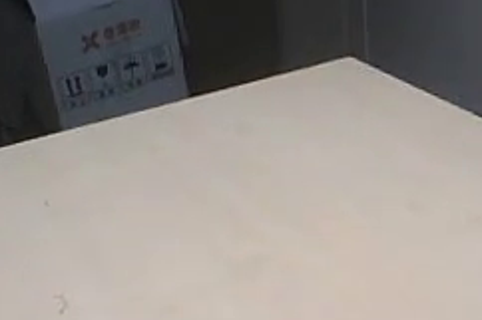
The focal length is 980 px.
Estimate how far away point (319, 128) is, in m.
0.657
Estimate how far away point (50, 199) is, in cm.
59.0
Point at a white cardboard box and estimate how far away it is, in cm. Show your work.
Location: (94, 12)
Edge pixels: (38, 43), (171, 2)
Size in the image = √((171 − 38)² + (43 − 2)²) = 139 px
True size ≈ 21.2 cm
Depth = focal length × true size ÷ size in the image = 980 × 21.2 ÷ 139 = 149.5 cm
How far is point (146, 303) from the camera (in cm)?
48.0
